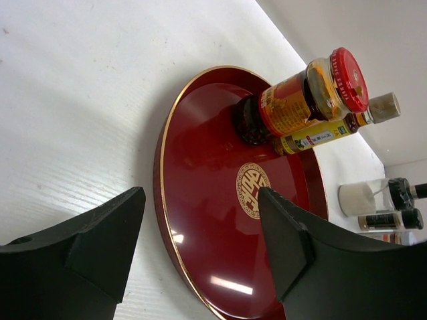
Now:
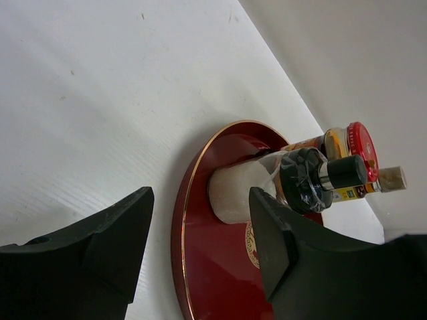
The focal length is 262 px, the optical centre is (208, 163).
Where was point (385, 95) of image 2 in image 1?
[376, 20]
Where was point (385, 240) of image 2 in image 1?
[387, 178]
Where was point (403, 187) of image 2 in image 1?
[397, 114]
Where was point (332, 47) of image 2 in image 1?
out of view
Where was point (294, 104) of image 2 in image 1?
[278, 45]
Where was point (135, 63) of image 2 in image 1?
[83, 15]
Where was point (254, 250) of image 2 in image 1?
[248, 201]
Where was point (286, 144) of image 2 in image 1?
[269, 87]
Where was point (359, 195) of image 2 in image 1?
[351, 131]
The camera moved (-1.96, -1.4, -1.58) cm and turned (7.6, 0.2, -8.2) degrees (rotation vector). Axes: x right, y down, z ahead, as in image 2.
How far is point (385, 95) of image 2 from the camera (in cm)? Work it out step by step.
In image 1: (376, 20)
Lens distortion: small
Without the rotation = (376, 20) rotated by (-7.6, -0.2, 8.2) degrees = (381, 86)
Disparity in y = 86 − 95 = -9 px, too small to triangulate
Depth by eye ≈ 51.5 cm
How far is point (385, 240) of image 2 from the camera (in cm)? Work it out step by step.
In image 1: (387, 178)
Lens distortion: small
Without the rotation = (387, 178) rotated by (-7.6, -0.2, 8.2) degrees = (383, 239)
Disparity in x = 383 − 385 = -2 px, too small to triangulate
Depth by eye ≈ 85.5 cm
